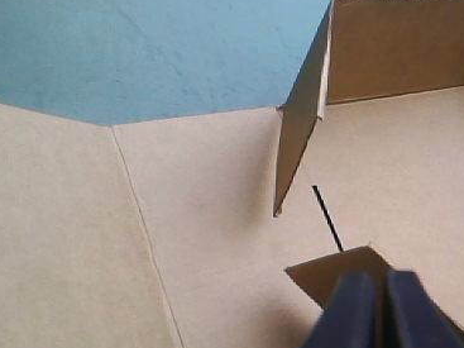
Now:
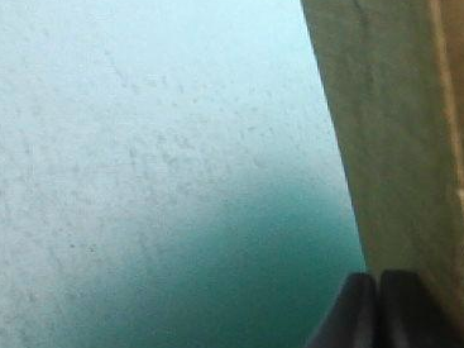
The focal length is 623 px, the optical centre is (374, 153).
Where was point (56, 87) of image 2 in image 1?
[238, 50]
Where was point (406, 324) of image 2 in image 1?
on the gripper
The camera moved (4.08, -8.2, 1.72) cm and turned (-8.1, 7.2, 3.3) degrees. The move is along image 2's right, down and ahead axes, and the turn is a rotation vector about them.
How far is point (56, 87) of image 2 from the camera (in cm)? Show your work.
Match in image 1: (238, 50)
Lens distortion: small
Without the rotation = (238, 50) rotated by (8.1, -7.2, -3.3) degrees = (138, -38)
Shift in y = -38 − 87 = -125 px
Pixels from centre = -38 − 153 = -191 px
Depth = (focal length × move down − pixels from centre × move ahead) ÷ shift = (623 × (-8.2) − (-191) × 1.72) ÷ (-125) = (-5108.6 − (-328.52)) ÷ (-125) = -4780.08 ÷ (-125) = 38.2 cm
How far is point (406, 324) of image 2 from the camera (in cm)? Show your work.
Match in image 1: it moves with the camera, so can't triangulate
Estimated depth ≈ 9.4 cm
